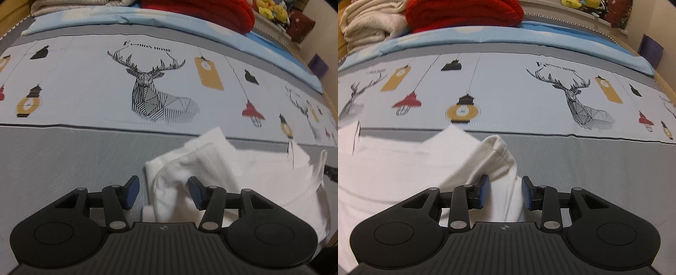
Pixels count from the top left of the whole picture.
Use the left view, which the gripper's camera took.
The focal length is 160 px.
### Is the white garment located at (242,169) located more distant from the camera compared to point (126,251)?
Yes

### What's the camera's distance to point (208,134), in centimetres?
26.4 centimetres

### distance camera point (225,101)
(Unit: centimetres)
33.3 centimetres

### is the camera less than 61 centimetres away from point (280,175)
Yes

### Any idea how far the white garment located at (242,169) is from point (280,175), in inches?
4.6 inches

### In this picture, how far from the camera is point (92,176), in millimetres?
198 millimetres

